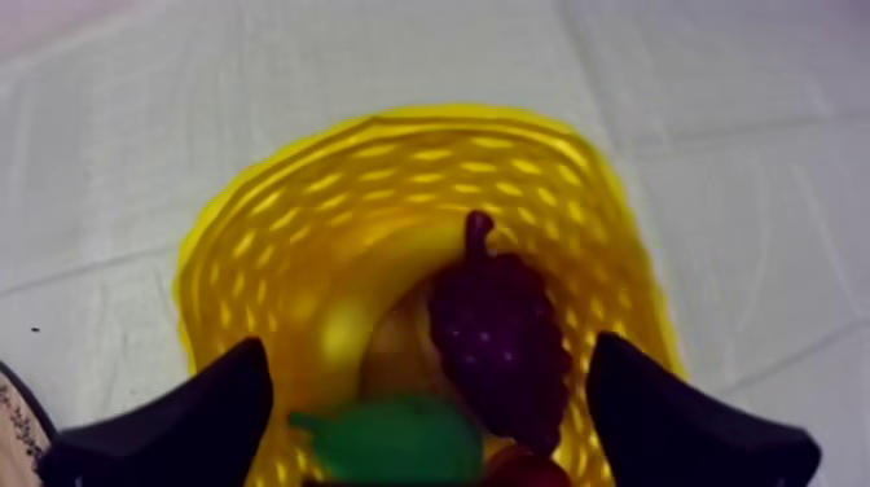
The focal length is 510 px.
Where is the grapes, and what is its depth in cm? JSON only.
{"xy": [499, 337], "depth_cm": 22.9}
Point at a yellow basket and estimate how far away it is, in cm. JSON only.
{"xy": [259, 259], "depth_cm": 20.3}
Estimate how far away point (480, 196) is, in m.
0.250
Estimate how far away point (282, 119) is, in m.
0.301
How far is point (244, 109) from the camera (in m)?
0.300
